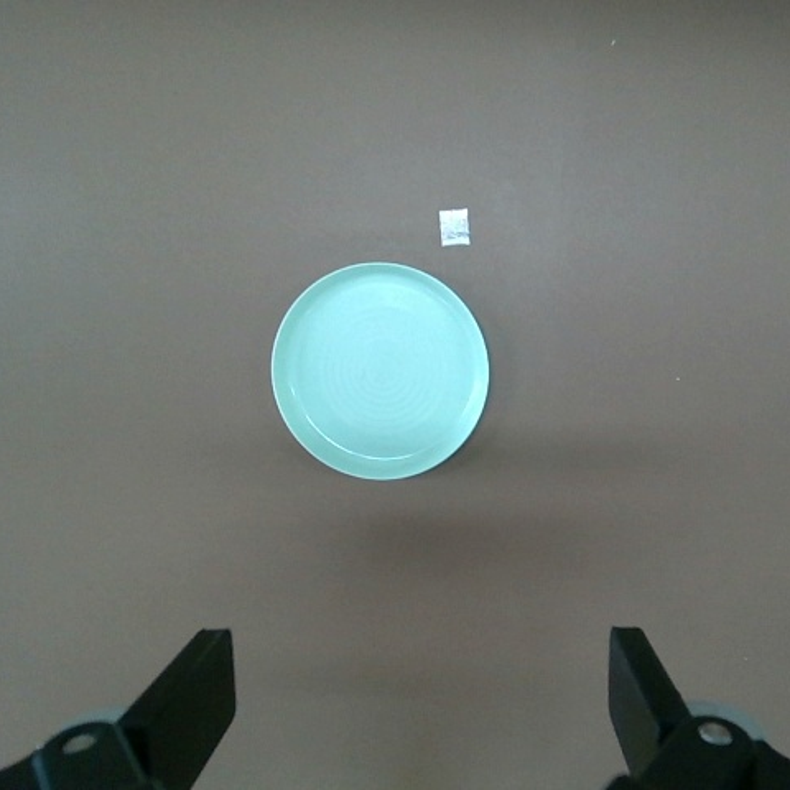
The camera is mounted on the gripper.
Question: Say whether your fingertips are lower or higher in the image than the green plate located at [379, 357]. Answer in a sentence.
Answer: The fingertips are lower in the image.

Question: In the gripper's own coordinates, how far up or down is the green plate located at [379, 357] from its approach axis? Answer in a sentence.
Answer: The gripper should go 2.6 inches up.

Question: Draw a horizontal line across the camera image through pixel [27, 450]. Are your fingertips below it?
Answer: Yes.

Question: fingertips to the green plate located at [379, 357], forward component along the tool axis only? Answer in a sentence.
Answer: I'd say 15.5 inches.

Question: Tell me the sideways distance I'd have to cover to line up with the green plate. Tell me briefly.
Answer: 2.4 inches left, more or less.

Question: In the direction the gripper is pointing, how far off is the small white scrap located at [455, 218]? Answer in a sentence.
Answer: That'd be 15.3 inches.

